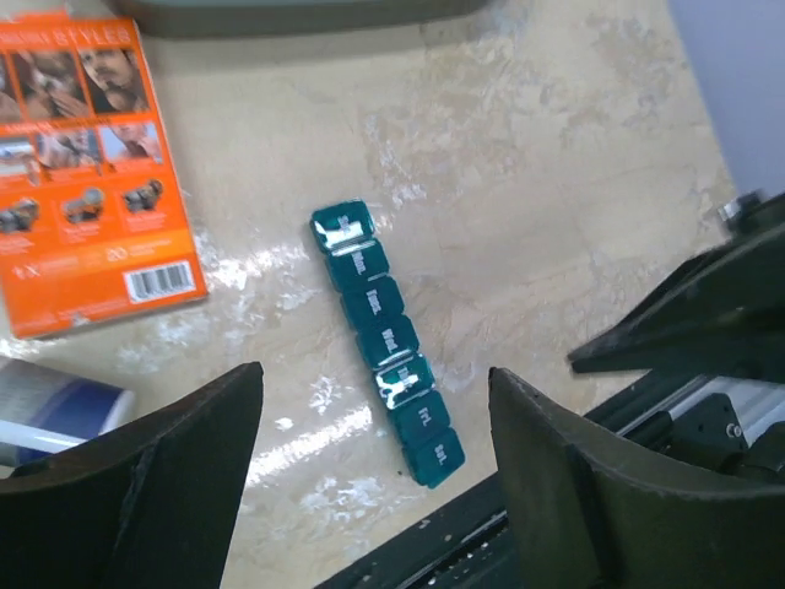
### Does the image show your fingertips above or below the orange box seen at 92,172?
In the image, the fingertips are below the orange box seen at 92,172.

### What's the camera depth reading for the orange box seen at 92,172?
Estimated at 27.0 cm.

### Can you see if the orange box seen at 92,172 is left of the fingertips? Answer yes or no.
Yes

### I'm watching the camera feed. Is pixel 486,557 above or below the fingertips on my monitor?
Pixel 486,557 appears below the fingertips in the picture.

